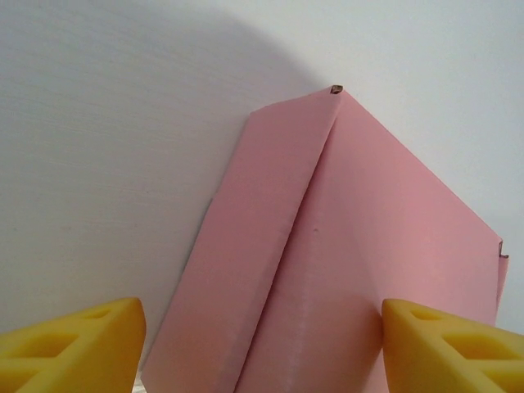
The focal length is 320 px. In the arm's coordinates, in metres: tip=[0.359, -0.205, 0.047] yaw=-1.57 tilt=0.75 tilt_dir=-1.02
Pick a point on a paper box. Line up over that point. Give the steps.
Paper box: pixel (327, 270)
Where the gripper would land: (265, 315)
Offset right in the picture ≈ 0.012 m
Offset up in the picture ≈ 0.014 m
Picture right, in the arm's axes = (cos(yaw), sin(yaw)) = (cos(-1.57), sin(-1.57)) = (0.001, -1.000)
Picture up, in the arm's axes = (-sin(yaw), cos(yaw)) = (1.000, 0.001)
Move = offset right · picture right + offset up · picture up = 0.012 · (0.001, -1.000) + 0.014 · (1.000, 0.001) = (0.014, -0.012) m
Goal = tip + move = (0.359, -0.205) + (0.014, -0.012) = (0.373, -0.217) m
Length of the move = √(0.014² + (-0.012)²) = 0.018 m
Lined up already (within 0.02 m)? 0.018 < 0.02, so yes
